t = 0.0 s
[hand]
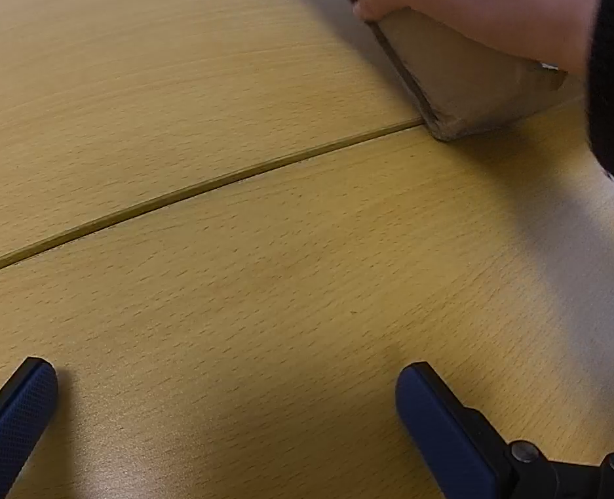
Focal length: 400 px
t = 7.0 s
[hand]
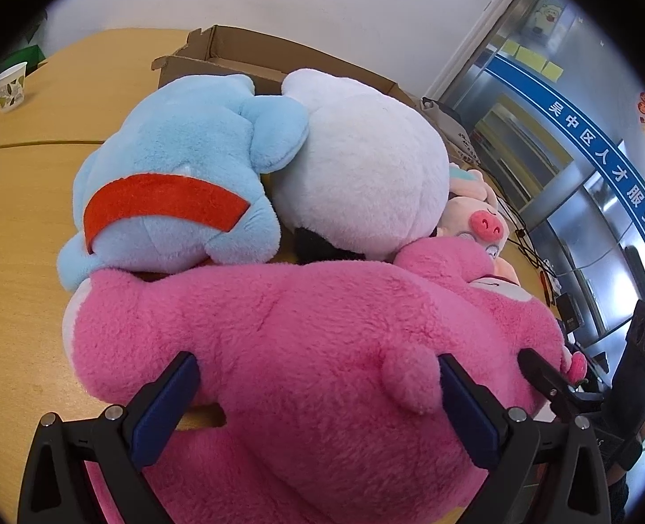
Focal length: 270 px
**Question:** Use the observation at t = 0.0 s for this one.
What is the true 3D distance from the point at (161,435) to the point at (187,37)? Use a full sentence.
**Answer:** Taking depth into account, the point at (161,435) and the point at (187,37) are 23.2 cm apart.

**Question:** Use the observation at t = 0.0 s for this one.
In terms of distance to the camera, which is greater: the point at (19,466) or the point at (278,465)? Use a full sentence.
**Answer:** Of the point at (19,466) and the point at (278,465), the one with the larger depth is the point at (278,465).

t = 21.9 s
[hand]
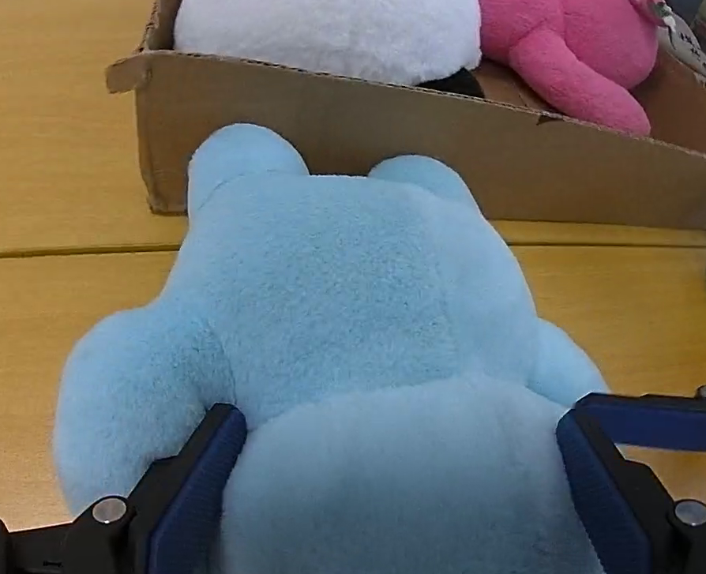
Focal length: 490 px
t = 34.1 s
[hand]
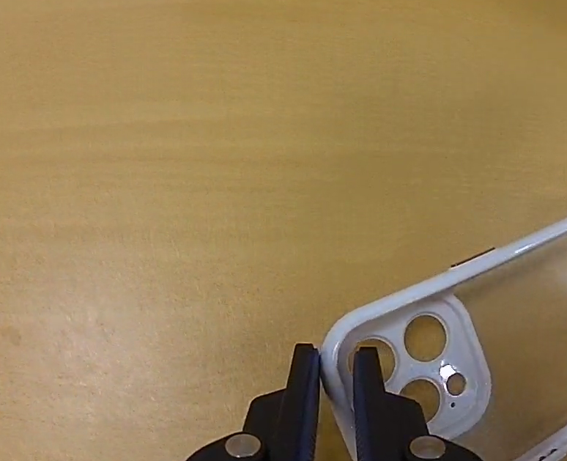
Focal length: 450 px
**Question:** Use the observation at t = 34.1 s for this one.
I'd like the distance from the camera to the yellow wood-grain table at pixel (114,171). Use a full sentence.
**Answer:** The distance from the camera to the yellow wood-grain table at pixel (114,171) is 16.5 cm.

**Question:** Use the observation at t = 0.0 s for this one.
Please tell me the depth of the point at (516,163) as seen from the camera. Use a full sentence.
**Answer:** By my estimate, the point at (516,163) is 20.4 cm from the camera.

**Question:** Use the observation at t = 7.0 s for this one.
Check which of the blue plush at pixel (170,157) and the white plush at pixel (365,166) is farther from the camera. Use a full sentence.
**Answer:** Depth comparison of the blue plush at pixel (170,157) and the white plush at pixel (365,166): the farther is the white plush.

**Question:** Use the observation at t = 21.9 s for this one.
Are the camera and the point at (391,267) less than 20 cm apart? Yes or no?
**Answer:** yes

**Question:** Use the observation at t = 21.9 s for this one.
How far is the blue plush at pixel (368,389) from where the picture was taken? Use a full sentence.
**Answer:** In camera coordinates, the blue plush at pixel (368,389) has a depth of 11.3 cm.

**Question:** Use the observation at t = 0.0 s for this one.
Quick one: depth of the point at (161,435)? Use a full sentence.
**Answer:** Measured from the camera, the point at (161,435) is 9.8 cm away.

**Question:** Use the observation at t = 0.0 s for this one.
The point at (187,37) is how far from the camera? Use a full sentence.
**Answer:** The z-distance from the camera to the point at (187,37) is 22.6 cm.

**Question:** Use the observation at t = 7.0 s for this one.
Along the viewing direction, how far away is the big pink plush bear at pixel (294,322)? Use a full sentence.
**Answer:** Seen from the camera, the big pink plush bear at pixel (294,322) lies at a depth of 10.8 cm.

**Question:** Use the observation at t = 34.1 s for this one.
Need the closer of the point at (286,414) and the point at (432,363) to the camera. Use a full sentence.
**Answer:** Of the two, the point at (286,414) and the point at (432,363), the one nearest the camera is the point at (286,414).

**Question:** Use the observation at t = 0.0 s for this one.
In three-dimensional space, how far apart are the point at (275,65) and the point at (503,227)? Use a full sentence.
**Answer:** Measured in 3D, the distance from the point at (275,65) to the point at (503,227) is 15.0 cm.

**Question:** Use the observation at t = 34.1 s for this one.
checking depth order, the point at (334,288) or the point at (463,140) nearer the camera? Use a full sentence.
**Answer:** Depth-wise, of the point at (334,288) and the point at (463,140), the nearer is the point at (334,288).

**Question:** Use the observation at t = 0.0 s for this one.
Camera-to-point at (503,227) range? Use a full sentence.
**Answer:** The point at (503,227) has a depth from the camera of 17.2 cm.

